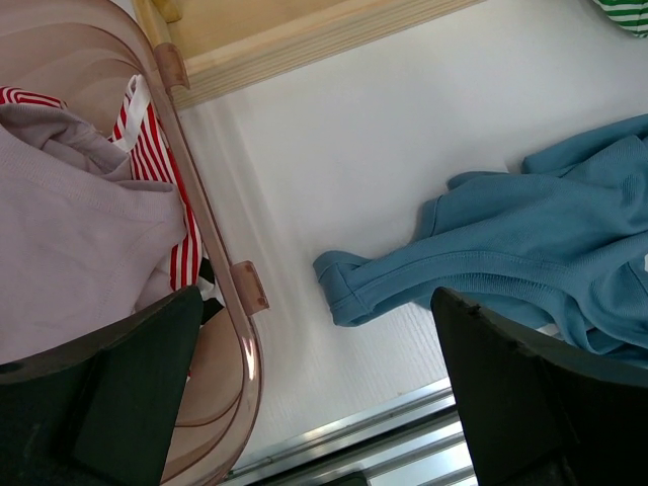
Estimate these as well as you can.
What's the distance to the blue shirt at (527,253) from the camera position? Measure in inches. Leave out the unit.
13.0

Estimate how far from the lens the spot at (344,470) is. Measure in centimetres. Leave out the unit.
35.9

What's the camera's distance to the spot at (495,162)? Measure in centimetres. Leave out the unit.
38.4

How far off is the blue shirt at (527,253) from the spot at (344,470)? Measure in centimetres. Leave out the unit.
25.2

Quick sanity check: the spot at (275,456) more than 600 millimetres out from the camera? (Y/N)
N

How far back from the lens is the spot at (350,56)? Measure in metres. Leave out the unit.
0.408

